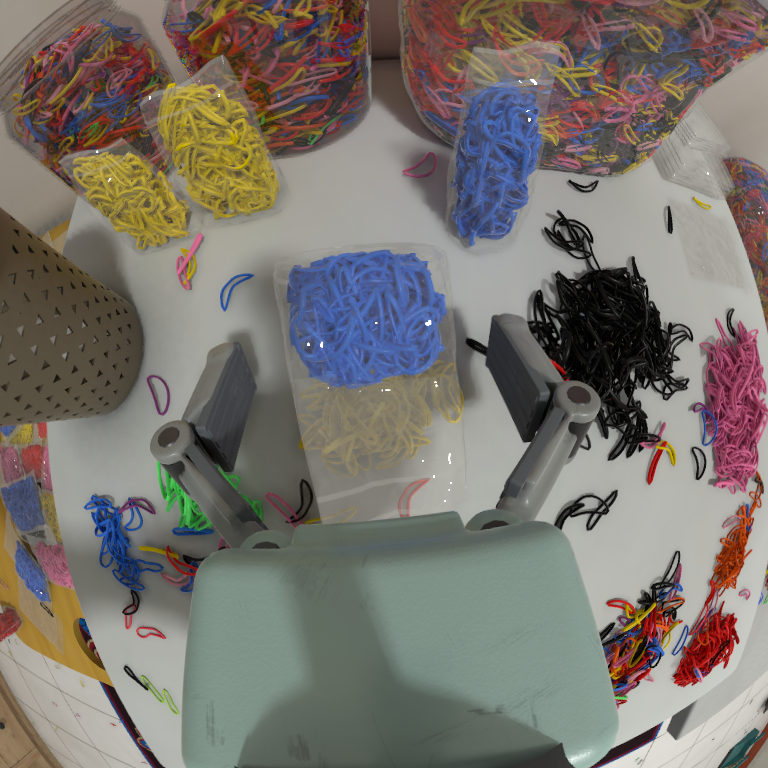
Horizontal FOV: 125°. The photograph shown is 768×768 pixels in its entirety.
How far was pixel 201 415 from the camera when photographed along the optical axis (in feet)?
0.32

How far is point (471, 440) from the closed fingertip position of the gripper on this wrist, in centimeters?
7.4

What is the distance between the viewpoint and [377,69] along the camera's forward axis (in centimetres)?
19.8

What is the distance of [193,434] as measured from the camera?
0.310 feet

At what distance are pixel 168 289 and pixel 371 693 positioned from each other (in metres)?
0.22

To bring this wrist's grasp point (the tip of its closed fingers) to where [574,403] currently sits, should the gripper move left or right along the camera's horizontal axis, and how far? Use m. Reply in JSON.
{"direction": "right", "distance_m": 0.061}

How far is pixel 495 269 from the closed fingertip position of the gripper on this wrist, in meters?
0.10

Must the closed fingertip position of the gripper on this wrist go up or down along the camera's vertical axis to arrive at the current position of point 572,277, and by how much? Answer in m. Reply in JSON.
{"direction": "up", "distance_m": 0.049}

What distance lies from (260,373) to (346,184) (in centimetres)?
12.1

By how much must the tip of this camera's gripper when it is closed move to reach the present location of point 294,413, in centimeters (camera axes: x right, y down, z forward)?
(-3.8, 2.8, 3.6)

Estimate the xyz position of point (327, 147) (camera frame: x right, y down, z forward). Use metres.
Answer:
(-0.036, -0.152, 0.189)

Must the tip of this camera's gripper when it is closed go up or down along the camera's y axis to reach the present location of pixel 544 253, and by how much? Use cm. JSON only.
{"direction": "up", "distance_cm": 6.3}

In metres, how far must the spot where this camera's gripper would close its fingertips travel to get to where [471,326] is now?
0.07

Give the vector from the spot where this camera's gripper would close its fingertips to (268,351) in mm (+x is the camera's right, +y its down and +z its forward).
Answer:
(-53, -4, 40)

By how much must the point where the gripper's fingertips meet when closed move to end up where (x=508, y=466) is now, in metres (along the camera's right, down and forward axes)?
(0.070, 0.055, 0.033)

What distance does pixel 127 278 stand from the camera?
181 millimetres

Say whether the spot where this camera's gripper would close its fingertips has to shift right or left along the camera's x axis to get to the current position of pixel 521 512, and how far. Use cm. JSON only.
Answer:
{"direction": "right", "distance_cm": 4.0}

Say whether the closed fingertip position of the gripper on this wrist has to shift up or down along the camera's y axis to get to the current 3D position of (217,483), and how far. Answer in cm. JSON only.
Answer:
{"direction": "down", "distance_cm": 3.8}

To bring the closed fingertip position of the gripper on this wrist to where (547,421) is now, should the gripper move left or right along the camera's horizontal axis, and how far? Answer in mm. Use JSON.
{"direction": "right", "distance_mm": 51}

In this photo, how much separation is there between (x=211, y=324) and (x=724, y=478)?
14.26 inches
